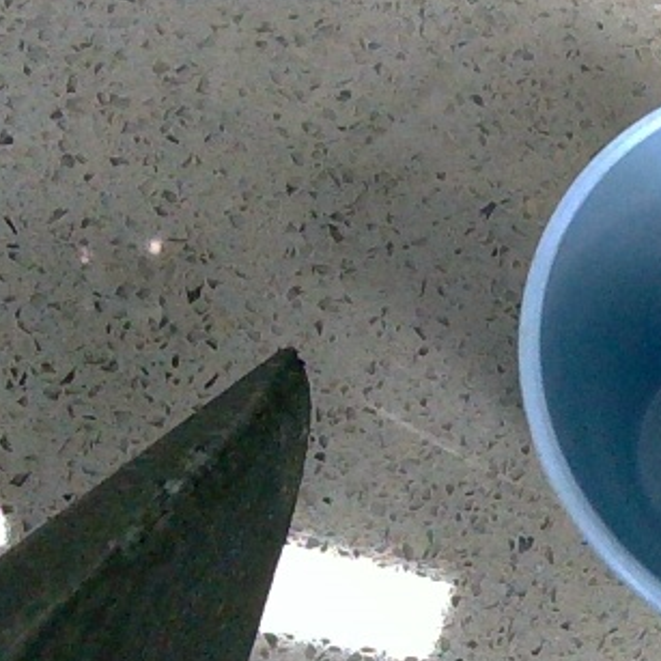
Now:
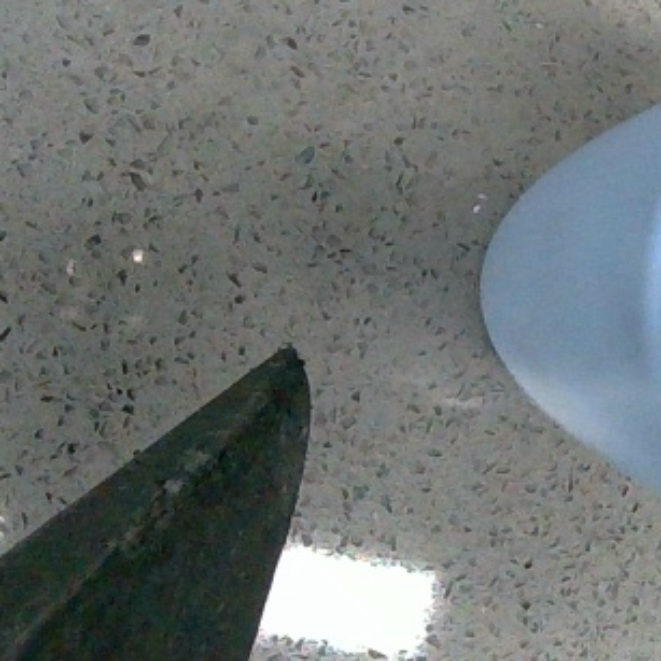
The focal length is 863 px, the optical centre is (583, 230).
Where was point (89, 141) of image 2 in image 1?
[296, 189]
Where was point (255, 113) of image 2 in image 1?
[444, 165]
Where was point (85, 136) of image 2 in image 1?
[292, 185]
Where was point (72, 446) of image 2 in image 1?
hidden
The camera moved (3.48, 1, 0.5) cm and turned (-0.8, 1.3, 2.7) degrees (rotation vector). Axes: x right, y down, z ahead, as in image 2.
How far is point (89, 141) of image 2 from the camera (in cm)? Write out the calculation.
Match in image 1: (296, 189)
Lens distortion: small
With the camera's turn undone = (296, 189) rotated by (0.8, -1.3, -2.7) degrees = (272, 191)
Shift in x = 272 − 89 = 183 px
Pixels from centre = 272 − 583 = -311 px
Depth = (focal length × move right − pixels from centre × move ahead) ÷ shift = (863 × 3.48 − (-311) × 0.5) ÷ 183 = (3003.24 − (-155.5)) ÷ 183 = 3158.74 ÷ 183 = 17.3 cm
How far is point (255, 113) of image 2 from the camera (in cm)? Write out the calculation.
Match in image 1: (444, 165)
Lens distortion: small
With the camera's turn undone = (444, 165) rotated by (0.8, -1.3, -2.7) degrees = (420, 160)
Shift in x = 420 − 255 = 165 px
Pixels from centre = 420 − 583 = -163 px
Depth = (focal length × move right − pixels from centre × move ahead) ÷ shift = (863 × 3.48 − (-163) × 0.5) ÷ 165 = (3003.24 − (-81.5)) ÷ 165 = 3084.74 ÷ 165 = 18.7 cm
